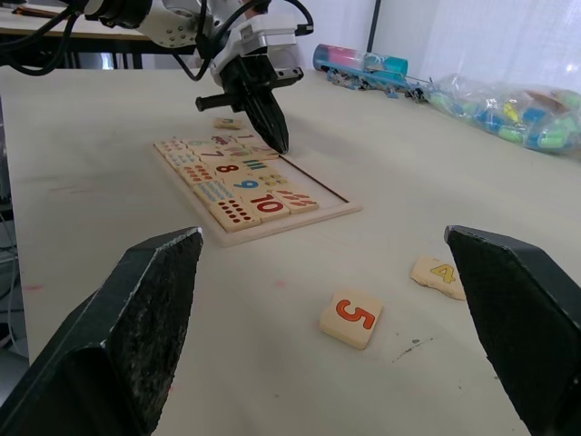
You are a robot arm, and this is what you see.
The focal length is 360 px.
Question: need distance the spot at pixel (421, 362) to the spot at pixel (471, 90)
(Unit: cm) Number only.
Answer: 65.6

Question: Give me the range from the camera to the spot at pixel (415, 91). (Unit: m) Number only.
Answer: 0.761

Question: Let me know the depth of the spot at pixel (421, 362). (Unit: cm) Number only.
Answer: 17.4

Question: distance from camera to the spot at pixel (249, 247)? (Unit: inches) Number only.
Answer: 9.5

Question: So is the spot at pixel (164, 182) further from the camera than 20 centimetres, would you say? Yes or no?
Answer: Yes.

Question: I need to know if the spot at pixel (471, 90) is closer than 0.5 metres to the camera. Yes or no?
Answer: No.

